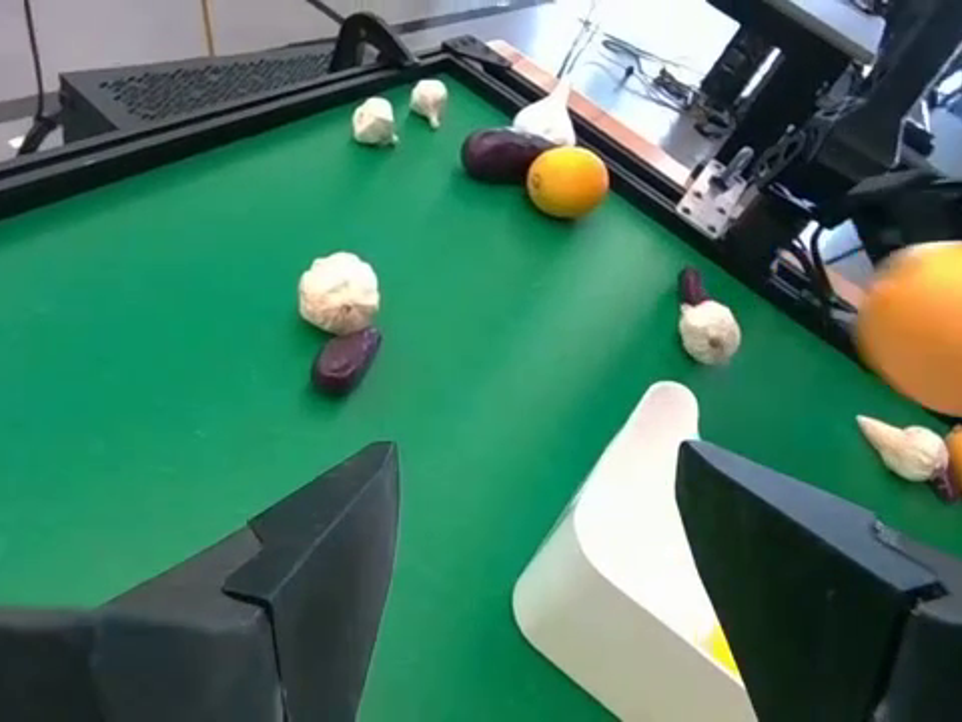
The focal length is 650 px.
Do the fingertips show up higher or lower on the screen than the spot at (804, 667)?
Higher.

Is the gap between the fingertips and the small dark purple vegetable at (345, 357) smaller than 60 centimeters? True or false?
True.

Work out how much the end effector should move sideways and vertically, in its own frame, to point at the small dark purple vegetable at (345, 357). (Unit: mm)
left by 82 / down by 58

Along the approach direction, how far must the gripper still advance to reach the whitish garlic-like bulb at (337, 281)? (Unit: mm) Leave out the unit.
255

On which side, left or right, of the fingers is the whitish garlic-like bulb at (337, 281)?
left

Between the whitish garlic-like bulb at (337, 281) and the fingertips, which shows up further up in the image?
The whitish garlic-like bulb at (337, 281).

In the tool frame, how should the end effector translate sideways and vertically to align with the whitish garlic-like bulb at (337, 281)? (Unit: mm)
left by 89 / down by 22

